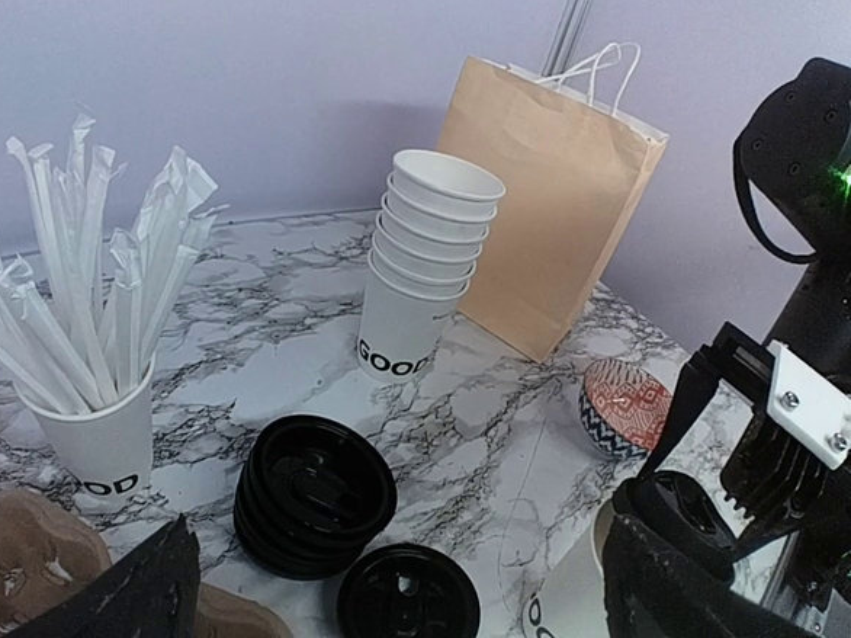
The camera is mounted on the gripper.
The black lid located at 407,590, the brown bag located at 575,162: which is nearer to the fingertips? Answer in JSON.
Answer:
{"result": "black lid"}
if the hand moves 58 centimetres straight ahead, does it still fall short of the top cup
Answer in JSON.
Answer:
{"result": false}
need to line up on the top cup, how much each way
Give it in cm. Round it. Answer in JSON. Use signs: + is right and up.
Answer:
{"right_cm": 3, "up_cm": 1}
